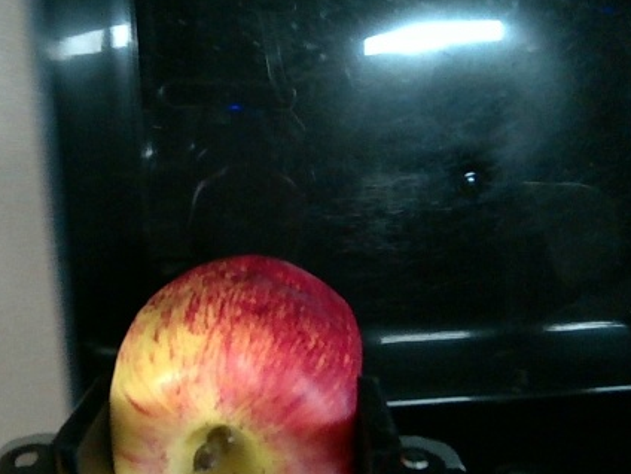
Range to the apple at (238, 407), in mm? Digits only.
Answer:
128
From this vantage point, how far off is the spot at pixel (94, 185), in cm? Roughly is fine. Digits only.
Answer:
19
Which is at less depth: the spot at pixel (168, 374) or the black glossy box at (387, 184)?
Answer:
spot at pixel (168, 374)
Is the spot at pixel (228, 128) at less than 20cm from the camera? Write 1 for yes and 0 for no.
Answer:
0
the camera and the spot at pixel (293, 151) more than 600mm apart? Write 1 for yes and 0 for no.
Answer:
0
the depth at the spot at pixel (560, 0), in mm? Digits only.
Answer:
255
